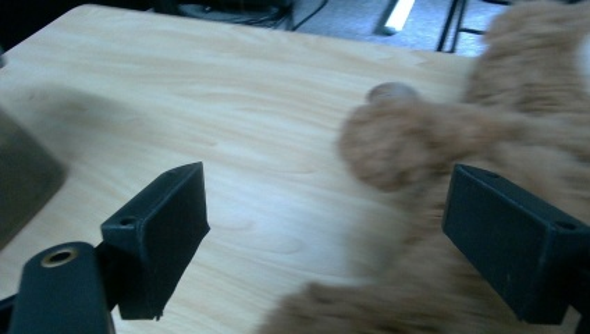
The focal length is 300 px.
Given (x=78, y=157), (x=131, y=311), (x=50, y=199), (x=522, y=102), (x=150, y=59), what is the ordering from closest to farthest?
(x=131, y=311) < (x=522, y=102) < (x=50, y=199) < (x=78, y=157) < (x=150, y=59)

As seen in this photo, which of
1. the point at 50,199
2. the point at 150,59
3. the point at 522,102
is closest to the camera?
the point at 522,102

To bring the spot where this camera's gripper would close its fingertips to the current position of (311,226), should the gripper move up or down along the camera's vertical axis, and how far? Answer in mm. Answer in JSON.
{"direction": "down", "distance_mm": 35}

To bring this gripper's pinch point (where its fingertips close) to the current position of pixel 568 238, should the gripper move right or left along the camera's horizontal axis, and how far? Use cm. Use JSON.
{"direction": "right", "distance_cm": 4.4}

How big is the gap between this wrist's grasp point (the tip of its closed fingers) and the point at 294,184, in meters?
0.14

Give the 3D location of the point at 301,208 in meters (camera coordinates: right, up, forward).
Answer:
(0.006, -0.031, 0.234)

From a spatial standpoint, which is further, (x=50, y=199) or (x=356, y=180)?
(x=50, y=199)

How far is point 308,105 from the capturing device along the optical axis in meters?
0.30

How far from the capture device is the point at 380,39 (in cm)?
134.2

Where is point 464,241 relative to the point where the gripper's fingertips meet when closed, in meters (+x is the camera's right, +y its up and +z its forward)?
(0.039, -0.013, -0.027)

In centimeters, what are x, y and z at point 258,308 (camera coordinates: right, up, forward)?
(-2.3, -9.1, 19.5)

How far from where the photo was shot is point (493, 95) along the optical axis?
0.675ft

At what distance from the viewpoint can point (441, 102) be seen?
0.917 ft

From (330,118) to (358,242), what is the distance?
0.12 metres

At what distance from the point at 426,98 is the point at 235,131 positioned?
7.24 inches

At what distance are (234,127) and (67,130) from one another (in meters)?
0.19

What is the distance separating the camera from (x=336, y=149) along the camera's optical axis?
26.3 cm

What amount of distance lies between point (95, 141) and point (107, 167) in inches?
1.76

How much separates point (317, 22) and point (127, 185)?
4.747ft

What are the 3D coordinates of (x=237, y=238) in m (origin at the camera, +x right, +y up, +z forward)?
(-0.042, -0.053, 0.225)

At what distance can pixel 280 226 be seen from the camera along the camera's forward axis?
0.746ft

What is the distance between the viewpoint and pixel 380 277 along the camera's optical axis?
19.7 cm

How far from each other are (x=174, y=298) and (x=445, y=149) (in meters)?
0.20

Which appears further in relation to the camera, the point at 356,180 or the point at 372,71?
the point at 372,71

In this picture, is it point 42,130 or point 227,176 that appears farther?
point 42,130

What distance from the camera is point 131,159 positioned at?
28.6 cm

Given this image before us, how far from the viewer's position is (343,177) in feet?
0.80
